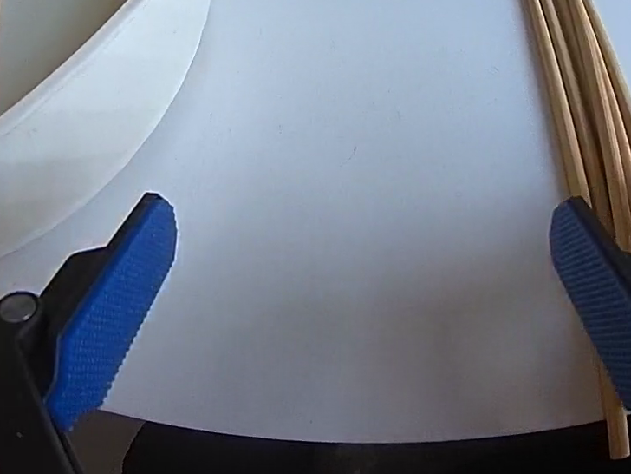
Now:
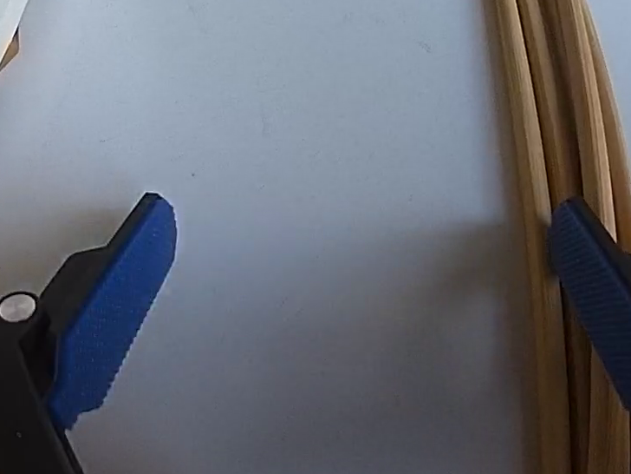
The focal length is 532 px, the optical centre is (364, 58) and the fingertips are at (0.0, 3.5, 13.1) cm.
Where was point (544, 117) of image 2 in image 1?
[582, 145]
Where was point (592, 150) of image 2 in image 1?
[612, 157]
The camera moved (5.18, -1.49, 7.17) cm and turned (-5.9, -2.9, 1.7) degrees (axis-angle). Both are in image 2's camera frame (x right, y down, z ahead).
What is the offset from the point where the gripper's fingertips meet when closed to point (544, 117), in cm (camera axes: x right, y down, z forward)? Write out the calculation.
In image 1: (582, 145)
Lens distortion: too large to triangulate
Depth by eye ~ 13.9 cm
Right of the camera ~ 4.9 cm
Down from the camera ~ 1.6 cm
From the fingertips = (right, down, depth) - fingertips = (4.9, 1.6, 13.9) - (0.0, 3.5, 13.1) = (4.9, -1.9, 0.8) cm
If I closed now, would that point be between the fingertips? maybe
